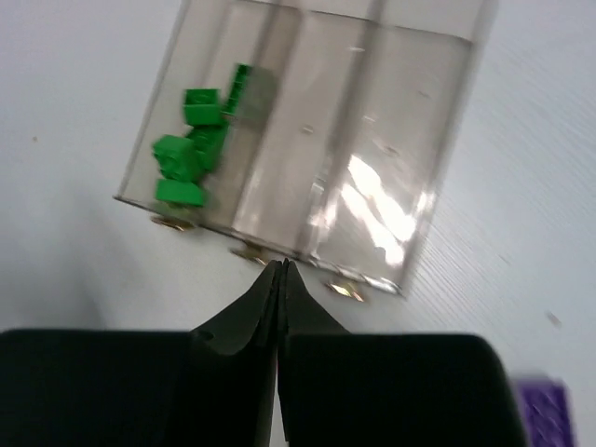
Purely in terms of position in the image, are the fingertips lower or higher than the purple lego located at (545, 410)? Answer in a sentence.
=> In the image, the fingertips appear higher than the purple lego located at (545, 410).
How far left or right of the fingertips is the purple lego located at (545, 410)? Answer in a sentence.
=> To be in line with the purple lego located at (545, 410), the fingertips should slide 18.1 cm to the right.
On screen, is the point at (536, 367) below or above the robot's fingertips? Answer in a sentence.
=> The point at (536, 367) appears below the robot's fingertips in the image.
